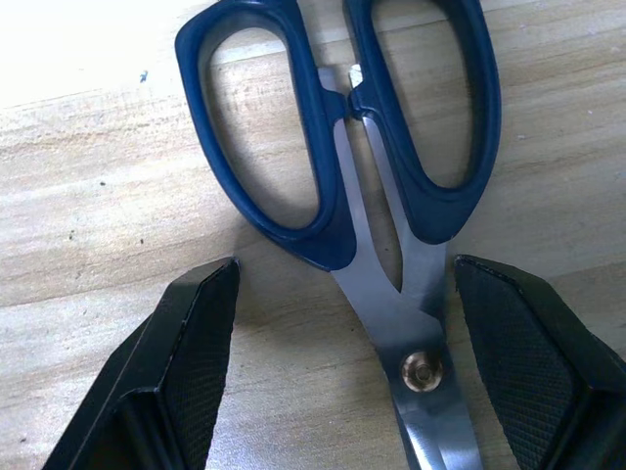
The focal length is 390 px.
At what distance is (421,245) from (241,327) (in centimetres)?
5.3

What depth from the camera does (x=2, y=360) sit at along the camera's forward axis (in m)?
0.101

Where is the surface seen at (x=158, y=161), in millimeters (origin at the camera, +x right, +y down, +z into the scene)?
(-43, -21, 107)

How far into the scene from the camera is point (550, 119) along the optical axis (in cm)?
11.0

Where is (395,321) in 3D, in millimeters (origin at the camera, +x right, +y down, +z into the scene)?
(21, 22, 99)

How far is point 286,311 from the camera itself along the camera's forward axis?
0.104m

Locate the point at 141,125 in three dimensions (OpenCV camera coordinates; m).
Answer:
(-0.048, -0.031, 0.107)

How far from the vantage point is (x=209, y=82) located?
0.357 ft

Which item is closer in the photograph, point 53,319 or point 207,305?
point 207,305

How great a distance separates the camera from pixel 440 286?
0.333 feet

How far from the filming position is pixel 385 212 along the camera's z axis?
105 millimetres

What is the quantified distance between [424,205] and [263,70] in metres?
0.059

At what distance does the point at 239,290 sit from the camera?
0.339 ft

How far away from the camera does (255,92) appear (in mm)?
109

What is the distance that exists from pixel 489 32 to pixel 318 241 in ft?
0.262

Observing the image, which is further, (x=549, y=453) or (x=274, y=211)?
(x=274, y=211)

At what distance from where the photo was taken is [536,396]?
0.068 metres

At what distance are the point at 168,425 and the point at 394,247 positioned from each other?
6.8 cm

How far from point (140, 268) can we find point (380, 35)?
9.4 centimetres
